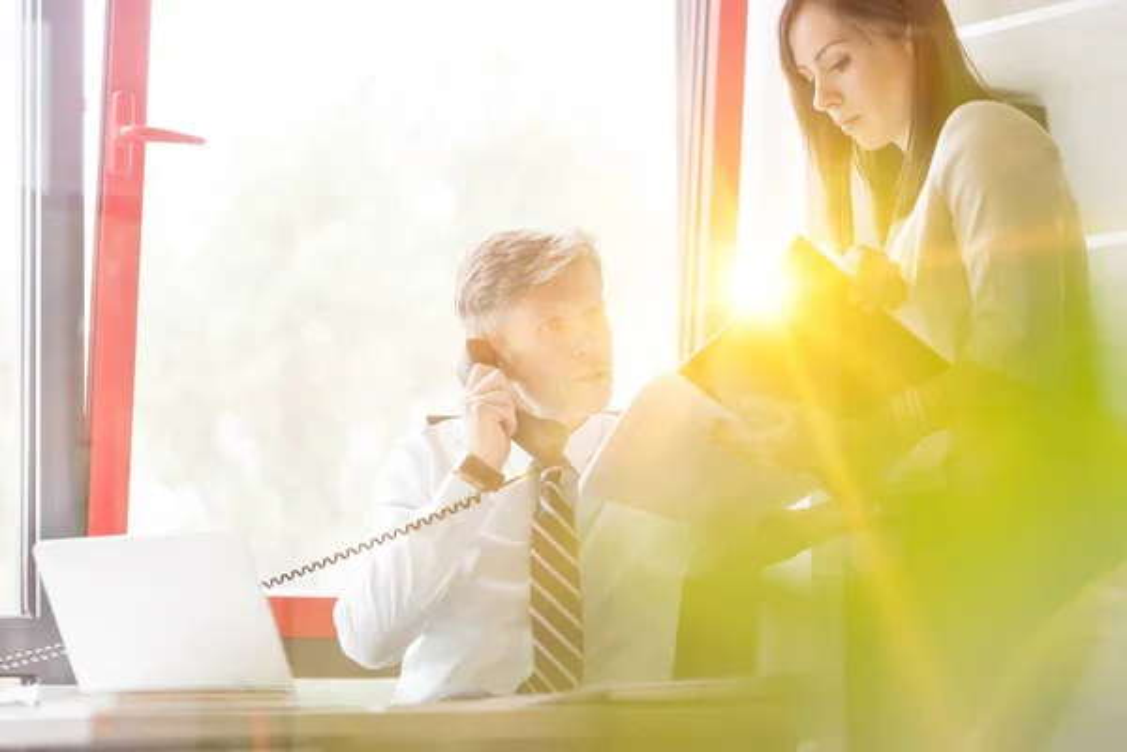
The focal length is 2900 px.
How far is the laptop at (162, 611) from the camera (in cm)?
372.4
